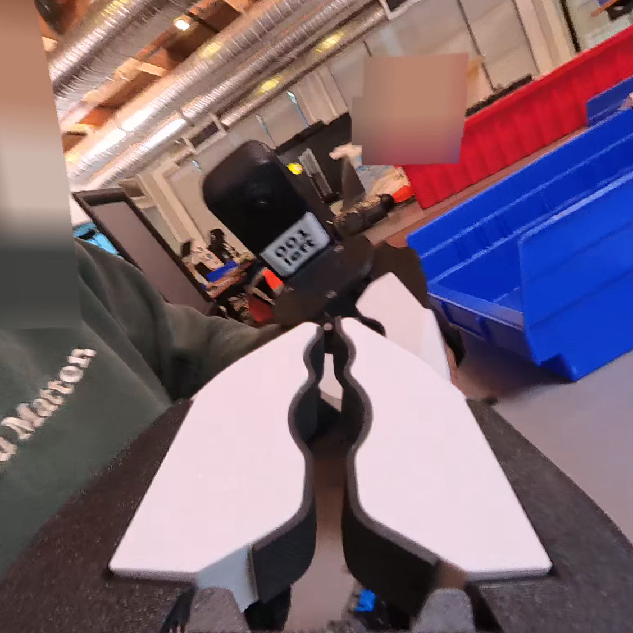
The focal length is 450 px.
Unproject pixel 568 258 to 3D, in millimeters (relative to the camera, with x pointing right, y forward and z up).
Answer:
(136, 245, 30)

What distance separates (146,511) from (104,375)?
10.88 inches

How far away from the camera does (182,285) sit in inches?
37.40

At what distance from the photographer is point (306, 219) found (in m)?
0.272

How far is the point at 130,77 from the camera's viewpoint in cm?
512.8

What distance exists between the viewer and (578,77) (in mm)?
742

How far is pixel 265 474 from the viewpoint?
0.076 metres

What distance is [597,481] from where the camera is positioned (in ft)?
0.650

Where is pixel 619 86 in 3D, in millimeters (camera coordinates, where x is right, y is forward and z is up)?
(431, 664, 322)

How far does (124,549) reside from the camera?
64 millimetres

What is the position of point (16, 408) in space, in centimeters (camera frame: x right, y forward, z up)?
(-17.1, 25.8, -5.4)

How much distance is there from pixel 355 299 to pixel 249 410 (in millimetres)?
174

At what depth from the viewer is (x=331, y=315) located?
26.0 cm

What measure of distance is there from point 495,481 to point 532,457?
0.033ft

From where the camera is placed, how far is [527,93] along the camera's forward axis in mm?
759
